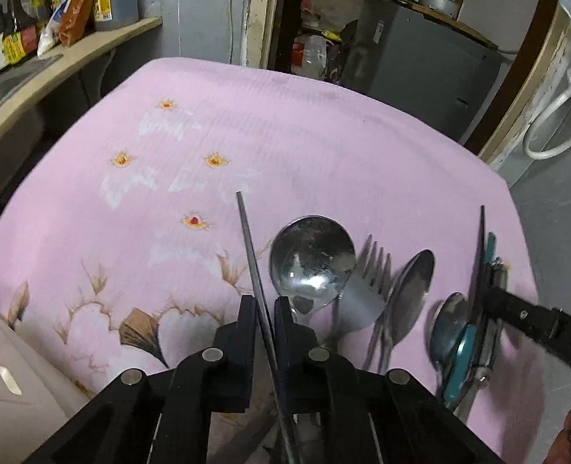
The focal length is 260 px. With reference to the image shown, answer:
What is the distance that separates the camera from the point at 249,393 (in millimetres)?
67

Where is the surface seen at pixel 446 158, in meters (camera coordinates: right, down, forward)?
(0.164, -0.074, 0.222)

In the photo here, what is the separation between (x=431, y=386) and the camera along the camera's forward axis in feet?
0.369

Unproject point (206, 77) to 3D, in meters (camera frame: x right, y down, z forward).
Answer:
(-0.071, -0.145, 0.205)

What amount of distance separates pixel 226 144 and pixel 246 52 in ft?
1.548

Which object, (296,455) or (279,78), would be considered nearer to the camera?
(296,455)

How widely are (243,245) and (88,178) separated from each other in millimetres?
117

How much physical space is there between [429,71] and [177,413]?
3.425 feet

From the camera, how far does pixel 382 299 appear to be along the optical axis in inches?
4.87

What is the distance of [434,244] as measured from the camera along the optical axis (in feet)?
0.537

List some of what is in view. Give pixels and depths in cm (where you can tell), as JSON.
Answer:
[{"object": "thin metal chopstick", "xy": [249, 235], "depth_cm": 14.0}, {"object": "small spoon", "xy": [449, 324], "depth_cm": 11.8}, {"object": "counter", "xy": [68, 64]}, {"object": "pink floral cloth", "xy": [311, 145], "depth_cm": 18.3}, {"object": "large spoon", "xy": [313, 256], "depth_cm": 11.9}, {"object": "grey cabinet", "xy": [417, 47], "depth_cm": 63.4}]

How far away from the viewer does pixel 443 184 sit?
7.89 inches

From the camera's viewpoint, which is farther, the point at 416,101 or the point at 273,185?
the point at 416,101

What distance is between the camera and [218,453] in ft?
0.267

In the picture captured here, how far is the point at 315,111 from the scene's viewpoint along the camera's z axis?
7.99 inches

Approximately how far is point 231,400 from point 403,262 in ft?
0.420

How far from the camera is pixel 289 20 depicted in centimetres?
94.7

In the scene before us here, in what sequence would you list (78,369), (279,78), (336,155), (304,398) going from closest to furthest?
(304,398) → (78,369) → (336,155) → (279,78)
